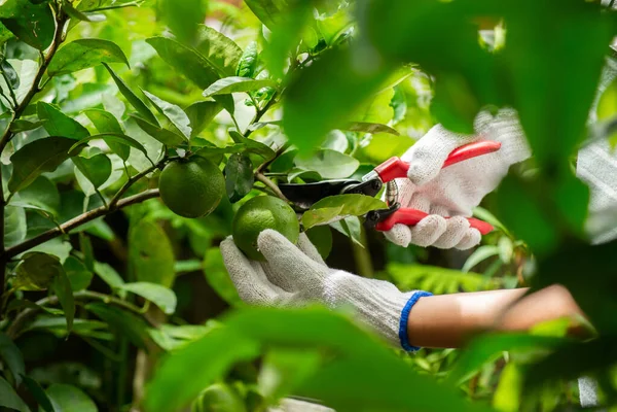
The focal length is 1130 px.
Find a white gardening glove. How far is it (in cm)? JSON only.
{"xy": [318, 285], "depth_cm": 98.8}
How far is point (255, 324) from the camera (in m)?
0.51
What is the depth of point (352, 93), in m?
0.52
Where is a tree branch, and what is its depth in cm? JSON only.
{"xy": [76, 224], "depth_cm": 107.6}
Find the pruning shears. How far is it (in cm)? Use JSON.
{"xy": [375, 185], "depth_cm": 107.3}
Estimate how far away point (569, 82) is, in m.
0.52
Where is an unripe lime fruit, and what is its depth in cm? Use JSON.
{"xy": [261, 221], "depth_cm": 98.7}
